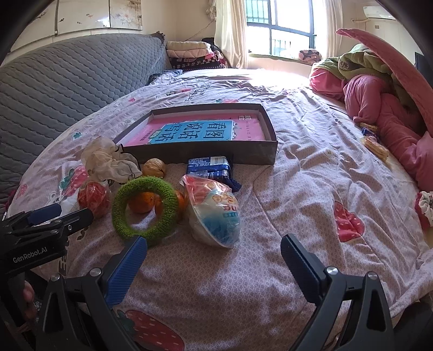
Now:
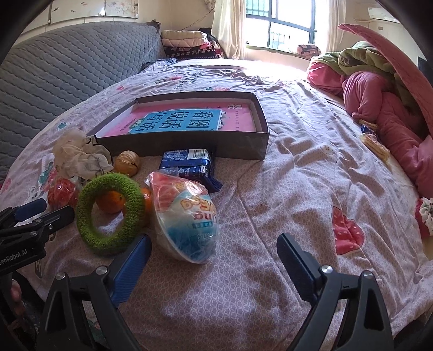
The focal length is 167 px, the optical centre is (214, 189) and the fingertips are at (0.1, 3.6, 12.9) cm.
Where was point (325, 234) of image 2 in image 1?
[328, 222]
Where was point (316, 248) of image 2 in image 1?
[321, 234]
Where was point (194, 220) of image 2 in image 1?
[224, 211]
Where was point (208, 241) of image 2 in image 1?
[234, 228]
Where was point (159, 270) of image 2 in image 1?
[191, 257]
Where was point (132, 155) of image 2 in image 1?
[159, 162]
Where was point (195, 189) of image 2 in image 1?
[223, 187]
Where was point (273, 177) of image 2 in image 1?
[283, 179]
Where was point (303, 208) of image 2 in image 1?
[308, 202]
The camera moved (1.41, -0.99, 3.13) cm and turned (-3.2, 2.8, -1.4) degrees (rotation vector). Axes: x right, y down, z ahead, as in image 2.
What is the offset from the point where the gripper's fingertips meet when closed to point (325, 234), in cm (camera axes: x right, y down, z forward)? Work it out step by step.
Match in image 1: (328, 222)
Lens distortion: large, but it has little effect on this depth
Without the rotation = (328, 222) rotated by (3.2, -2.8, 1.4) degrees = (315, 214)
Shift in y = 214 − 234 = -20 px
Pixels from centre = 214 − 189 = 25 px
Depth = (focal length × move down − pixels from centre × move ahead) / shift = (167 × (-0.99) − 25 × 3.13) / (-20) = (-165.33 − 78.25) / (-20) = -243.58 / (-20) = 12.2 cm
Right of the camera ≈ 9.9 cm
Down from the camera ≈ 4.1 cm
Offset = (right, down, depth) − fingertips = (9.9, 4.1, 12.2) − (0.1, 3.6, 12.9) = (9.8, 0.5, -0.7) cm
Between the fingers? no
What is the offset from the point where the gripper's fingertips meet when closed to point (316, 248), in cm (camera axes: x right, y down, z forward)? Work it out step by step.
Match in image 1: (321, 234)
Lens distortion: large, but it has little effect on this depth
Without the rotation = (321, 234) rotated by (3.2, -2.8, 1.4) degrees = (308, 225)
Shift in y = 225 − 248 = -23 px
Pixels from centre = 225 − 189 = 36 px
Depth = (focal length × move down − pixels from centre × move ahead) / shift = (167 × (-0.99) − 36 × 3.13) / (-23) = (-165.33 − 112.68) / (-23) = -278.01 / (-23) = 12.1 cm
Right of the camera ≈ 9.0 cm
Down from the camera ≈ 5.2 cm
Offset = (right, down, depth) − fingertips = (9.0, 5.2, 12.1) − (0.1, 3.6, 12.9) = (8.9, 1.6, -0.8) cm
Between the fingers? no
